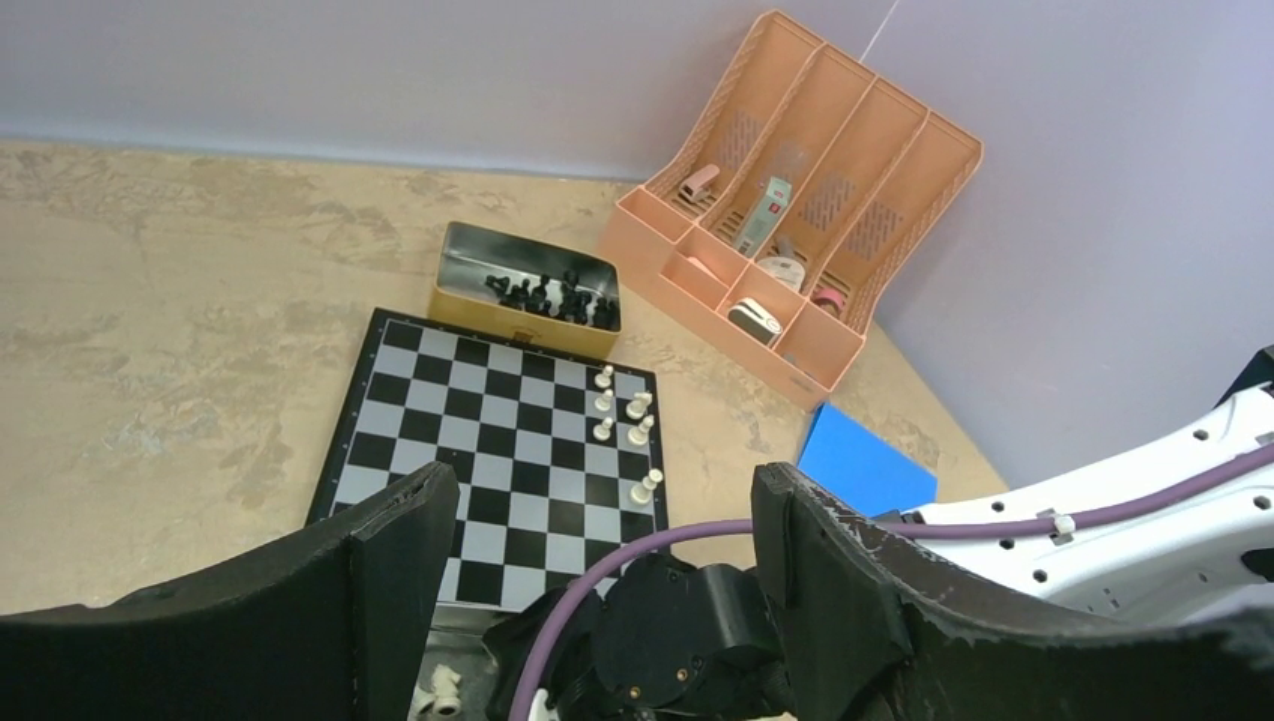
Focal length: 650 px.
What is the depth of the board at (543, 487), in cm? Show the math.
Real size ≈ 28.1 cm
Edges: (334, 438), (666, 516)
Size in the image = √((666 − 334)² + (516 − 438)²) = 341 px
Depth = focal length × real size ÷ size in the image = 650 × 28.1 ÷ 341 = 53.6 cm
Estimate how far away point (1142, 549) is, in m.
0.274
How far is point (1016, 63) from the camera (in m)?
0.819
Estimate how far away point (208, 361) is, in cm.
51.3
